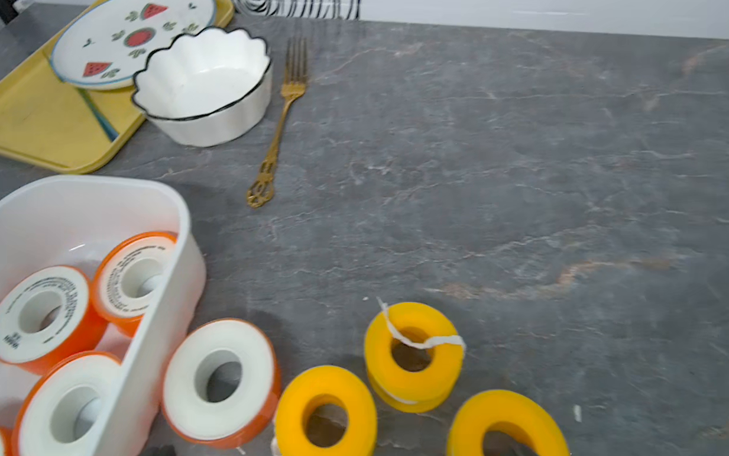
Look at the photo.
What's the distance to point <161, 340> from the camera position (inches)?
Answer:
Around 9.1 in
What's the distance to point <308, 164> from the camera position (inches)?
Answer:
Around 14.4 in
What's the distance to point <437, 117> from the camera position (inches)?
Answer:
Around 15.4 in
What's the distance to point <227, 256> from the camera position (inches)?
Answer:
Around 12.4 in
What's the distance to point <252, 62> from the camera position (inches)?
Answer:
Around 16.7 in
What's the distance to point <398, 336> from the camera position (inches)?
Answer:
Around 9.7 in
